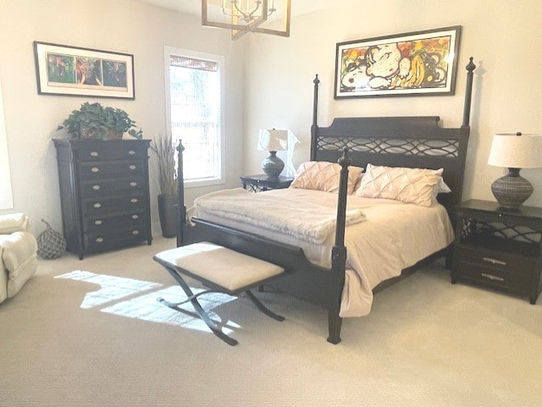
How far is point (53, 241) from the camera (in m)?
3.891
